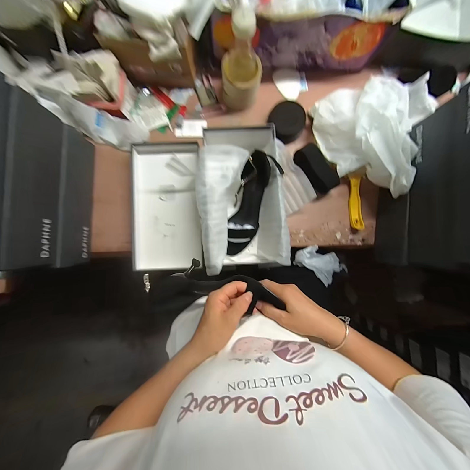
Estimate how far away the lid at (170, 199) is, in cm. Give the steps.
Opposite edges: (164, 143), (167, 270)
Physical size ~ 31.5 cm
Apparent size = sqrt((167 - 164)**2 + (270 - 143)**2) = 127 px
Focal length ~ 200 px
Depth = focal length * physical size / apparent size = 200 * 31.5 / 127 = 49.6 cm
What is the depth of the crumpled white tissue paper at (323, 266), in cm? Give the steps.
Opposite edges: (295, 253), (332, 278)
Physical size ~ 12.0 cm
Apparent size = sqrt((332 - 295)**2 + (278 - 253)**2) = 45 px
Depth = focal length * physical size / apparent size = 200 * 12.0 / 45 = 53.3 cm
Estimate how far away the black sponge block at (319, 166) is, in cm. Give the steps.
Opposite edges: (301, 147), (331, 189)
Physical size ~ 12.6 cm
Apparent size = sqrt((331 - 301)**2 + (189 - 147)**2) = 52 px
Depth = focal length * physical size / apparent size = 200 * 12.6 / 52 = 48.5 cm
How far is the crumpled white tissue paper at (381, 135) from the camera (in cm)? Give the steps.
Opposite edges: (311, 108), (438, 107)
Physical size ~ 28.8 cm
Apparent size = sqrt((438 - 311)**2 + (108 - 107)**2) = 127 px
Depth = focal length * physical size / apparent size = 200 * 28.8 / 127 = 45.4 cm
